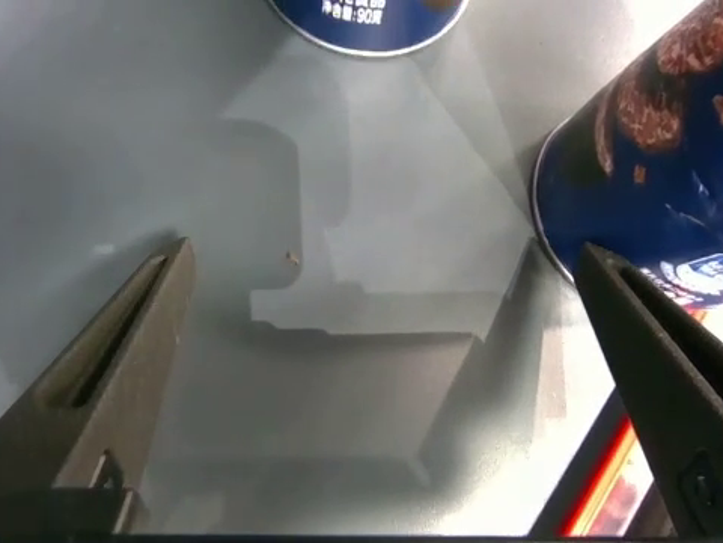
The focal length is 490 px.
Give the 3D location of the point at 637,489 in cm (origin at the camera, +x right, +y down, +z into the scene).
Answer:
(7.1, 5.6, 12.7)

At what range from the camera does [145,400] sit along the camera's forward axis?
0.307 ft

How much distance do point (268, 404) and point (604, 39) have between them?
14.4 cm

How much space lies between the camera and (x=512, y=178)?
13.9 cm

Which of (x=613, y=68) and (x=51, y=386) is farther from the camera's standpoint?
(x=613, y=68)

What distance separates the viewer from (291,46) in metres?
0.14

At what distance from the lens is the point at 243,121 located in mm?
134

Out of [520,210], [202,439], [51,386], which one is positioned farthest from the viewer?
[520,210]

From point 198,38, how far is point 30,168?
5.7cm

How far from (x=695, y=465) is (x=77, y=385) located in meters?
0.10

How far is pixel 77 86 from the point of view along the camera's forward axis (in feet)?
0.43

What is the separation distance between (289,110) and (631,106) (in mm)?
83

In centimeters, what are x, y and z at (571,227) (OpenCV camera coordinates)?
(5.2, -1.1, 12.5)

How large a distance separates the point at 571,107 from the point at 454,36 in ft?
0.13

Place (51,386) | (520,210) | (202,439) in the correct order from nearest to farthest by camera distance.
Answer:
(51,386) → (202,439) → (520,210)

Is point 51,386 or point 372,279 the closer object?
point 51,386

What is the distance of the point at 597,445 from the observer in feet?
0.42

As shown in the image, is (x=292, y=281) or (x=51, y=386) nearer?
(x=51, y=386)

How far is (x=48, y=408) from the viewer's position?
0.07 meters

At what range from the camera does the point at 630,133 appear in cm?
10.1

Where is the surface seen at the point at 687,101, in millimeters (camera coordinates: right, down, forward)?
(56, -29, 87)

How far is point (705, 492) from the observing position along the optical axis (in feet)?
0.26

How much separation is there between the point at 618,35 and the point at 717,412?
0.398 feet
